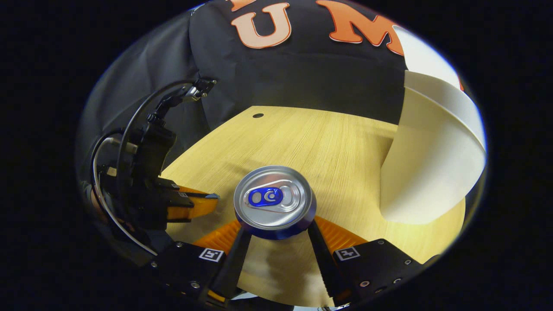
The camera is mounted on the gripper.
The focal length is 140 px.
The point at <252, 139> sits 43.8 cm from the camera.
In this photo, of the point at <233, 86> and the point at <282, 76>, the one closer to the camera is the point at <282, 76>.
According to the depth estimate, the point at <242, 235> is 10.3 cm from the camera.
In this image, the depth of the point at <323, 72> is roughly 41.2 cm.
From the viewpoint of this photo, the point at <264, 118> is 56.3 cm away.
